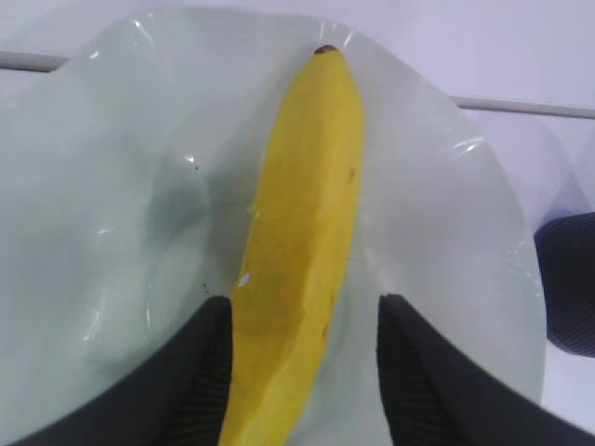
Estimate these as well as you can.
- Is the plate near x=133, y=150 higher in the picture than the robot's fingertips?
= yes
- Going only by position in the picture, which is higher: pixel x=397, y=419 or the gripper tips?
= the gripper tips
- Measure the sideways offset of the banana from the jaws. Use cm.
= left by 0.4
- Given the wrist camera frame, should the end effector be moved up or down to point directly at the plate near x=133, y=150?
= up
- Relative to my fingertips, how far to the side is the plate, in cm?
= left by 6.2
